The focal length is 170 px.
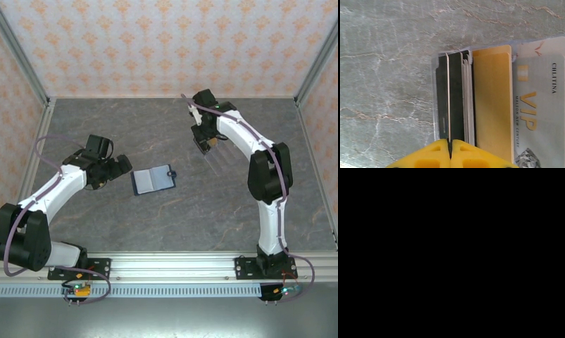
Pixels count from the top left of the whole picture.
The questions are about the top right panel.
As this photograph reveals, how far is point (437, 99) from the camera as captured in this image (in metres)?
0.162

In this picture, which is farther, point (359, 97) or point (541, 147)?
point (359, 97)

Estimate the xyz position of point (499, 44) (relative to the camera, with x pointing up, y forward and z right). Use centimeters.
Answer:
(4.4, 18.9, 5.1)

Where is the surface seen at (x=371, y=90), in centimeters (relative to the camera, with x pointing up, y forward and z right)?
(-0.6, 17.4, -8.3)

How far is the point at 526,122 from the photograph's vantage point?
117 millimetres

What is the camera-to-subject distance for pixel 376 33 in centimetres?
17.1

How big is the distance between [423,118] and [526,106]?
0.107 meters

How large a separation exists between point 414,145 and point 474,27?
14.3 cm

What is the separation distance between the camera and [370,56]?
0.565ft

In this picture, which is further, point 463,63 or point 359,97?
point 359,97

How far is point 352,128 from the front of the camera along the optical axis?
0.174 m

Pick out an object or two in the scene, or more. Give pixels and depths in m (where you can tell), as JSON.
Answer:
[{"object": "clear sleeve", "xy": [434, 59]}, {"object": "pale card", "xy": [539, 103], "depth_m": 0.108}, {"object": "gold card", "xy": [496, 111], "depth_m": 0.125}, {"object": "fanned credit cards", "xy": [493, 98], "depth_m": 0.125}]

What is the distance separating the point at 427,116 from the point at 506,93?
9.6cm

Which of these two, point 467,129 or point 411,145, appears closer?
point 467,129

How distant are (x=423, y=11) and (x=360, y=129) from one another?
0.455 ft

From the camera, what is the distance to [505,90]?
11.7 cm

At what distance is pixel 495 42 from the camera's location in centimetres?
18.8

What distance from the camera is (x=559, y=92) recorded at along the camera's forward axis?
0.098 m
